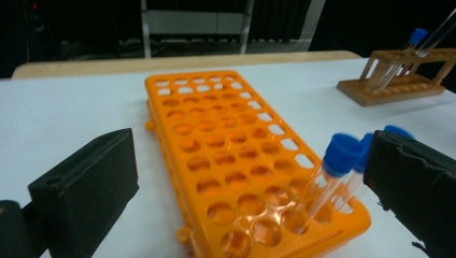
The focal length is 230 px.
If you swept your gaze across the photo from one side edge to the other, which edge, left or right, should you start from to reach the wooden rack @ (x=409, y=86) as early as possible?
right
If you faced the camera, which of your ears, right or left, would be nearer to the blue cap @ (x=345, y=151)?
left
